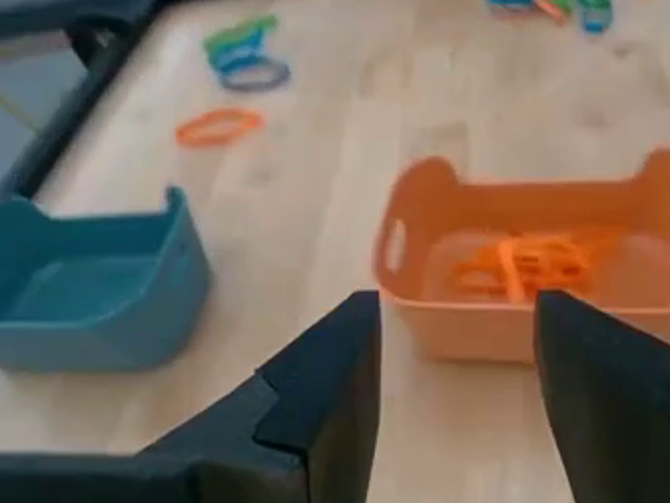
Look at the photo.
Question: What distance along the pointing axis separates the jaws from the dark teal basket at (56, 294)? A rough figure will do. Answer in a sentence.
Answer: To be level with the dark teal basket at (56, 294), the gripper must still advance 0.28 metres.

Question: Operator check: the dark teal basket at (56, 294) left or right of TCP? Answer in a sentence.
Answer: In this image, the dark teal basket at (56, 294) sits on the gripper's left.

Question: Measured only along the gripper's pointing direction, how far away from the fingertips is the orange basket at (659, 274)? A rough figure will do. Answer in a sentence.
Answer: The fingertips would draw level with the orange basket at (659, 274) after a forward move of 0.21 metres.

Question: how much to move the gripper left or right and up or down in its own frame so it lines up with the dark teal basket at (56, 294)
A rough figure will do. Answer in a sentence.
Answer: To line the gripper up with the dark teal basket at (56, 294) in its own frame, it should move 0.24 metres left and 0.14 metres down.

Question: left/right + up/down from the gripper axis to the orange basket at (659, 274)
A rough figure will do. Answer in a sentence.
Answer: The in-plane displacement from the gripper axis to the orange basket at (659, 274) amounts to 0.12 metres right and 0.08 metres down.

